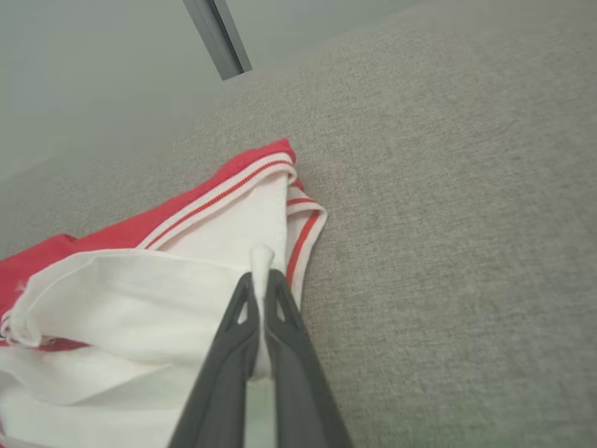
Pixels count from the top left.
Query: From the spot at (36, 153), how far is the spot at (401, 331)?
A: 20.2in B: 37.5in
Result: B
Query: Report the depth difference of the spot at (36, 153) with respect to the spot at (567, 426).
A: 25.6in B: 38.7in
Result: A
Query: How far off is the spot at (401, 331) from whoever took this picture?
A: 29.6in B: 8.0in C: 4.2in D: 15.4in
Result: C
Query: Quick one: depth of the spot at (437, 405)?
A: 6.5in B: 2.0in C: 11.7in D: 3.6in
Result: D
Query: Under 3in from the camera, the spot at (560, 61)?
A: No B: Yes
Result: A
